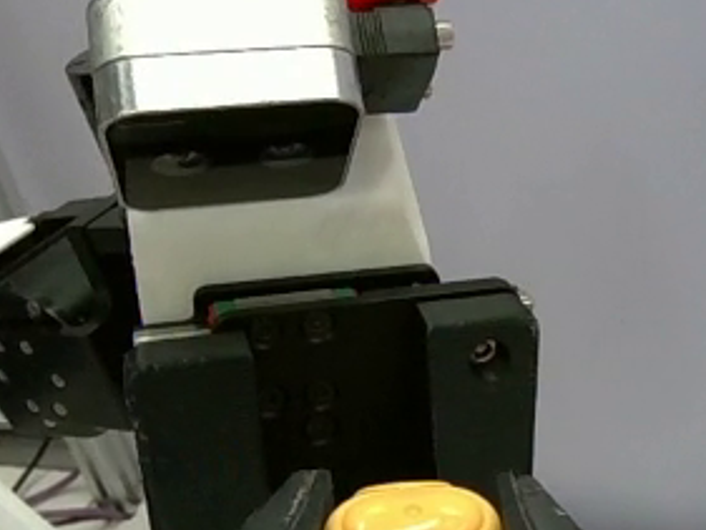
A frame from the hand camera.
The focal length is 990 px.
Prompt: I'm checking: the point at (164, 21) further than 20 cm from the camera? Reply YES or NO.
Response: NO.

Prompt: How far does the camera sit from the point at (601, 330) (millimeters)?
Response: 627 mm.

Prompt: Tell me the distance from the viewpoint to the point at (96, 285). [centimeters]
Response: 30 cm.

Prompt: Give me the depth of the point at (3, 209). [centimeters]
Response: 72 cm.

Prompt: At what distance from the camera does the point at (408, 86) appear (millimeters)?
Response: 174 mm.

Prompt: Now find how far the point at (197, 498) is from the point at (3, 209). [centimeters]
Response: 59 cm.

